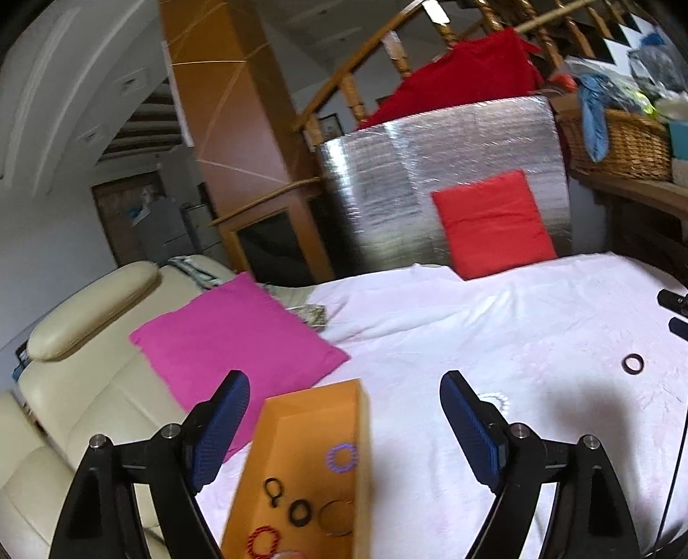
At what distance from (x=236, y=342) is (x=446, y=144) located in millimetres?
991

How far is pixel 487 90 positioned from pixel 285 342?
113.5cm

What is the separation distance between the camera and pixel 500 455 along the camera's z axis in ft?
0.19

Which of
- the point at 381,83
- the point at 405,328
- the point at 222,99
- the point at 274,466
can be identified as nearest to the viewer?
the point at 274,466

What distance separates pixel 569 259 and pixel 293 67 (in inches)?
164.83

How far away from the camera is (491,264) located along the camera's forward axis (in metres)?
0.84

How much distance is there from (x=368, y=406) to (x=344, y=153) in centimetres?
95.8

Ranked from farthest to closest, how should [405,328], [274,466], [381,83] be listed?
[381,83], [405,328], [274,466]

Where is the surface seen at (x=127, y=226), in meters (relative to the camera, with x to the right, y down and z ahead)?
(-3.451, -0.929, 3.434)

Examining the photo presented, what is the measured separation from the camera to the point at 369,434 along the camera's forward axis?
40.0 cm

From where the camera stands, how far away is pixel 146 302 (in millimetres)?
701

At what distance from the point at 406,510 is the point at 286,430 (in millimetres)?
290

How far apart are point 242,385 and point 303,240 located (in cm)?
96.3

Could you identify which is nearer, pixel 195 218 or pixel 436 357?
pixel 436 357

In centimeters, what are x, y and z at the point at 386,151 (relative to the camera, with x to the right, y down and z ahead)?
(16.7, -50.8, 102.1)

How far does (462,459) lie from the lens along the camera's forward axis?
12.20 inches

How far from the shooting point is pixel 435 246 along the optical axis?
44.76 inches

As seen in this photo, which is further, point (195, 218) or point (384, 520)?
point (195, 218)

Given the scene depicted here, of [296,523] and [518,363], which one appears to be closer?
[296,523]

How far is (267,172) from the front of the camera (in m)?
0.96

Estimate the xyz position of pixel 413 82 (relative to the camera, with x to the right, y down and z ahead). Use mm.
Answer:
(272, -789, 885)

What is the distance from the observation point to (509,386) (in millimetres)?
393

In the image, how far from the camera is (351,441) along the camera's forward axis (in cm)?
40.8
